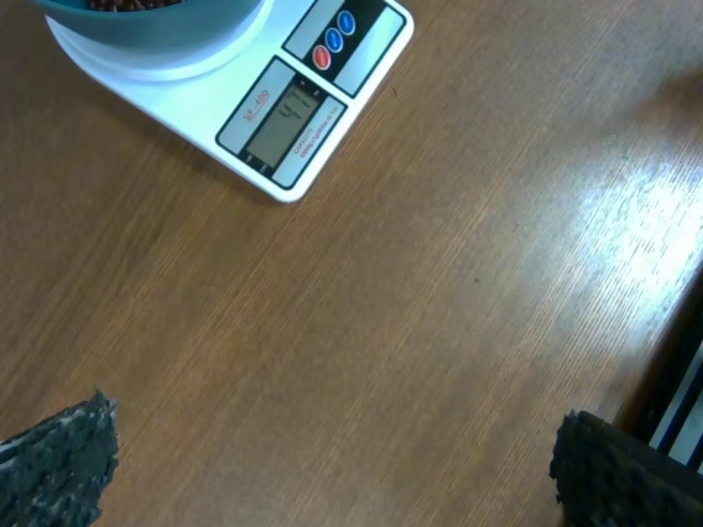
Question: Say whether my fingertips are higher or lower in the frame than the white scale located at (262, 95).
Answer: lower

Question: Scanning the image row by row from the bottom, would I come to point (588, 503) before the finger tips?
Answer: yep

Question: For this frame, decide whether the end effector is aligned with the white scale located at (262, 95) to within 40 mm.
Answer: nope

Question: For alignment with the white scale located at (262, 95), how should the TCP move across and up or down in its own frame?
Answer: left: 5 cm / up: 4 cm

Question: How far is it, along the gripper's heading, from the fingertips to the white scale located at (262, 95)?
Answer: 24 cm

